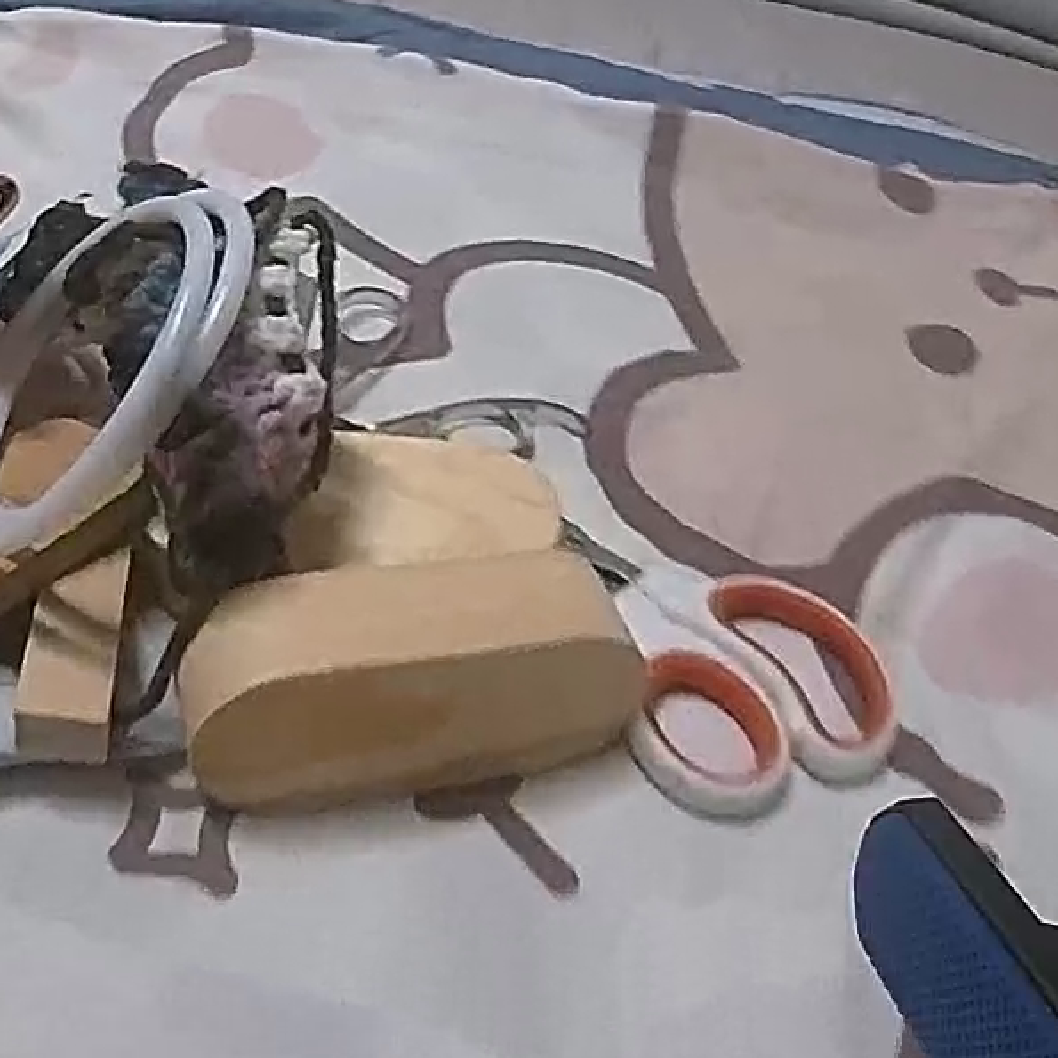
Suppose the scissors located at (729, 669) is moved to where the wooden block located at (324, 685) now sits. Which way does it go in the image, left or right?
Left.
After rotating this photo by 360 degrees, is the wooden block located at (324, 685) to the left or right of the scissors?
Left.
